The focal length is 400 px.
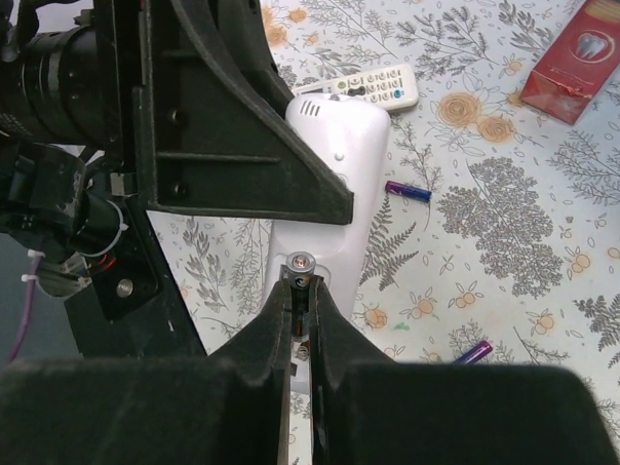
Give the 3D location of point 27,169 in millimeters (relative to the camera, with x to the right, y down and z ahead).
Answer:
(-231, -51, 324)

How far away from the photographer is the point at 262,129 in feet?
0.52

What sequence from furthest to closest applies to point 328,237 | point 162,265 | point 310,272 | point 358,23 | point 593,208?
point 358,23 > point 162,265 > point 593,208 > point 328,237 > point 310,272

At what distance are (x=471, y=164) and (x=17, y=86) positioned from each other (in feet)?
1.14

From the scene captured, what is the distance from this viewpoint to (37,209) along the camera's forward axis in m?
0.33

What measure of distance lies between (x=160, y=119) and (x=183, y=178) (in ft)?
0.09

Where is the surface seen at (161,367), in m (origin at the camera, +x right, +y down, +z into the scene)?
(-0.013, 0.012, 0.034)

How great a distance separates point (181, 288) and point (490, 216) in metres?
0.30

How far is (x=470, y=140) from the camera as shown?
387 millimetres

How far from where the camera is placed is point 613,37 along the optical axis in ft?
1.13

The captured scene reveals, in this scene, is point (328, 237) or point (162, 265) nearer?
point (328, 237)

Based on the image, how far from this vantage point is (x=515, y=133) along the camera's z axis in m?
0.38

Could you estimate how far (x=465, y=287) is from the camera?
13.60 inches

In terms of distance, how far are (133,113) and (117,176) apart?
0.083ft

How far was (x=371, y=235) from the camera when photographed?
1.248 feet

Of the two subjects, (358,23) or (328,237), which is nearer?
(328,237)

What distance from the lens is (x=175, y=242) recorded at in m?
0.43

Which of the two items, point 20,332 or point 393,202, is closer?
point 393,202

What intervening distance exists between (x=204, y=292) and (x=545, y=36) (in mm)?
425

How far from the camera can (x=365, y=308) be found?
1.181 ft

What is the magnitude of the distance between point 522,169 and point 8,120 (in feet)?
1.26

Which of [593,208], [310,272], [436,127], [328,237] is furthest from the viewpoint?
[436,127]

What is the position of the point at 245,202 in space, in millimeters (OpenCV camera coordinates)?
(-26, -12, 167)
